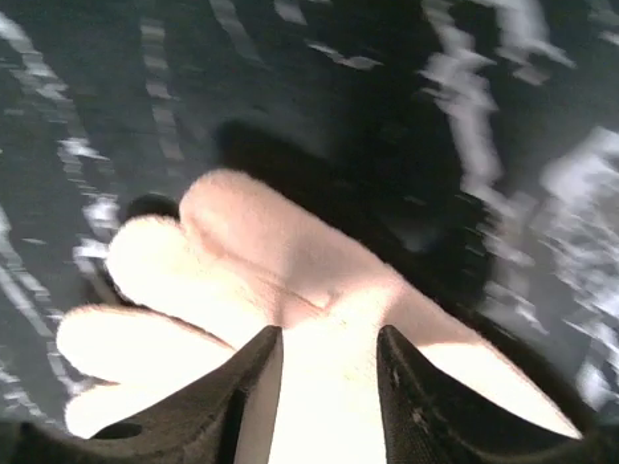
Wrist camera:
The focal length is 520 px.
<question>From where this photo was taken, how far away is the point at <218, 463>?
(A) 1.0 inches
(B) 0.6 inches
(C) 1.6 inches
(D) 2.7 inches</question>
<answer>(D) 2.7 inches</answer>
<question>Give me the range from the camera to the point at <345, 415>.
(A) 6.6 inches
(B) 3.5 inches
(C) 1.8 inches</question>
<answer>(A) 6.6 inches</answer>
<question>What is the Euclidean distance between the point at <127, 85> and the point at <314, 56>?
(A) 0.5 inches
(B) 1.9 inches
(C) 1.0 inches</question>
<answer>(B) 1.9 inches</answer>
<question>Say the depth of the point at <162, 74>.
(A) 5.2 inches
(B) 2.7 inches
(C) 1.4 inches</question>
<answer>(A) 5.2 inches</answer>
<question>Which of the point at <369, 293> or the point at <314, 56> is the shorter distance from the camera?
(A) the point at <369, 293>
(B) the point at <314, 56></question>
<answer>(B) the point at <314, 56></answer>
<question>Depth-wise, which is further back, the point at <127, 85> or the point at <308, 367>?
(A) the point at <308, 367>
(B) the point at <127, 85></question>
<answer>(A) the point at <308, 367></answer>
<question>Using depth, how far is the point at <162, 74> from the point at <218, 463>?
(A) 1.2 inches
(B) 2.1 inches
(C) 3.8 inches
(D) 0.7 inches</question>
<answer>(C) 3.8 inches</answer>
